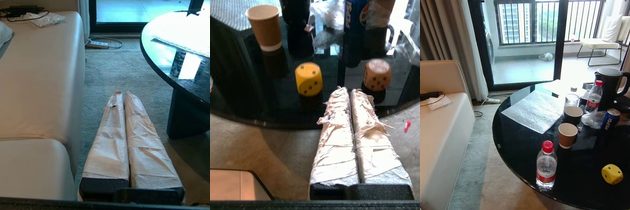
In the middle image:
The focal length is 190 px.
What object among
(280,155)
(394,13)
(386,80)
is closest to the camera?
(386,80)

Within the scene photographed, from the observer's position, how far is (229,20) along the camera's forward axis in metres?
0.635

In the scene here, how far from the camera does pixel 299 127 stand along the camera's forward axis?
35.4cm

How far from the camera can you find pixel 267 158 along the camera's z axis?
2.552 feet

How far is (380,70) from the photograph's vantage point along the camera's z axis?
0.372 meters

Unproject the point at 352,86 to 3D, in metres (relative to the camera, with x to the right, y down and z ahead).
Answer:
(0.085, -0.042, 0.417)

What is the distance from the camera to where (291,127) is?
35.5cm

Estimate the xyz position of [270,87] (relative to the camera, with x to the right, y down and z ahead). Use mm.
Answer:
(-99, -39, 429)

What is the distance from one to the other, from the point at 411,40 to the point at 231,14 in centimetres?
58.7

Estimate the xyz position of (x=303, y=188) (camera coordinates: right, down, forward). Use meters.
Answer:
(-0.043, 0.305, 0.689)

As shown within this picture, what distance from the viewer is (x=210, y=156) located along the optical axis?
2.636ft

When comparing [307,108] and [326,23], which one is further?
[326,23]

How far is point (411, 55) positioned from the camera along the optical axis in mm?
473

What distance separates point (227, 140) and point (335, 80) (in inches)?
24.81

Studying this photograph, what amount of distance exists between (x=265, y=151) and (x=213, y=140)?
0.239 meters

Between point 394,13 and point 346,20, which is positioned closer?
point 346,20

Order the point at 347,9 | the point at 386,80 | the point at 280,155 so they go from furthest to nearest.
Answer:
the point at 280,155 → the point at 347,9 → the point at 386,80

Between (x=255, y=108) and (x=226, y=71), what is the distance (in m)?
0.152

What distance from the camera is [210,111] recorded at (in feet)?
1.293

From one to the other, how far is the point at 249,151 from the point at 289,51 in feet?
1.601

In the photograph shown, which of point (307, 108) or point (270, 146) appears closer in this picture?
point (307, 108)

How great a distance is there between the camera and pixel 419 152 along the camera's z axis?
0.734 meters

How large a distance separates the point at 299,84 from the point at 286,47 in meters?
0.196
